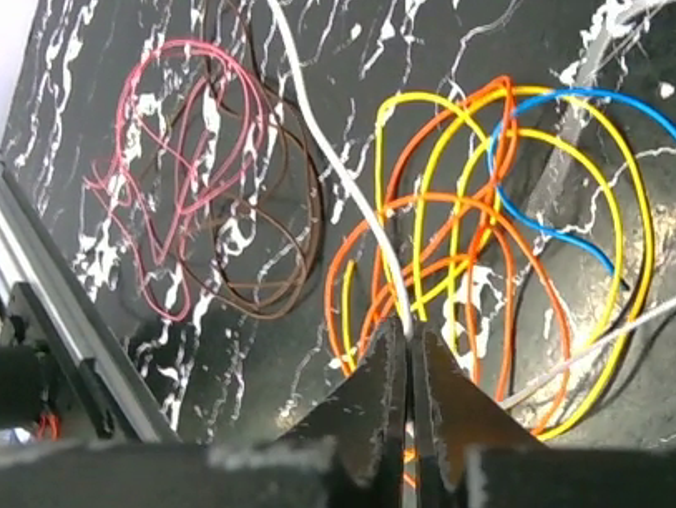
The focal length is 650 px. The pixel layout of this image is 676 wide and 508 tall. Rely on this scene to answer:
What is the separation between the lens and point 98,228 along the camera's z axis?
0.495 meters

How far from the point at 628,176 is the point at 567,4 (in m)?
0.070

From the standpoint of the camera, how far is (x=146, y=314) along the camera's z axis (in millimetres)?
438

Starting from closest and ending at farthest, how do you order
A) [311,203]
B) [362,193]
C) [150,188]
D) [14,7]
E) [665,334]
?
[665,334], [362,193], [311,203], [150,188], [14,7]

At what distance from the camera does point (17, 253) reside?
0.595 m

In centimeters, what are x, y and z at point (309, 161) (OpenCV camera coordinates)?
(-1.3, -4.6, 32.6)

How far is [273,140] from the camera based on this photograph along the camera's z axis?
13.77 inches

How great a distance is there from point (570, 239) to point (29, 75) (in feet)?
1.809

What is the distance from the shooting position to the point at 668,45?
0.200 meters

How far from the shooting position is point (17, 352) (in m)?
0.505

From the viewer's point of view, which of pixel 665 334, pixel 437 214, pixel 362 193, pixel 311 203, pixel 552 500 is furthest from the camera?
pixel 311 203

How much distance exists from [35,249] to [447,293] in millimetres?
433

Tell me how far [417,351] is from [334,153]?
203 mm

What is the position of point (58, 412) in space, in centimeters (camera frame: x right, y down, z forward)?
(-20.0, 11.5, 49.6)

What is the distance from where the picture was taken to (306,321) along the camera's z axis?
323mm

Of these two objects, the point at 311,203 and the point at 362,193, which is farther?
the point at 311,203

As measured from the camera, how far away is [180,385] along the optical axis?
405mm

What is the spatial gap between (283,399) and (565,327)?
0.161m

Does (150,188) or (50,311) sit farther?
(50,311)

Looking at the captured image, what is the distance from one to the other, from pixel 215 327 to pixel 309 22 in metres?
0.175

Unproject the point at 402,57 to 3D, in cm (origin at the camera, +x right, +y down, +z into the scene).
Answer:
(2.9, -8.7, 28.6)

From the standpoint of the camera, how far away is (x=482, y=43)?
25.5 cm
